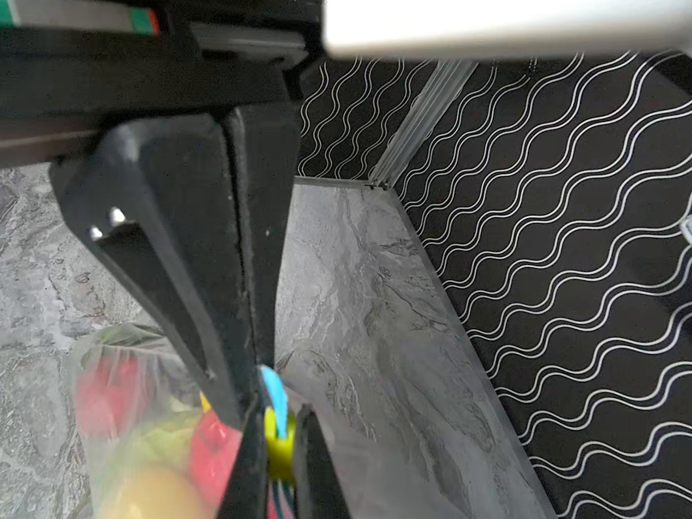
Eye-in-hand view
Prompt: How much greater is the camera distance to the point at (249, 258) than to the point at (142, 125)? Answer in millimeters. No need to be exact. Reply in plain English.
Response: The gap is 27 mm.

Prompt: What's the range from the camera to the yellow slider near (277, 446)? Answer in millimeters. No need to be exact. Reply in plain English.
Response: It's about 88 mm away.

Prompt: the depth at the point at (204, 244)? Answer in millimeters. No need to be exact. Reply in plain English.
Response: Maybe 76 mm.

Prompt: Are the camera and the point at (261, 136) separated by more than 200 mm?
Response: Nope

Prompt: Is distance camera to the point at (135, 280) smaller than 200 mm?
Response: Yep

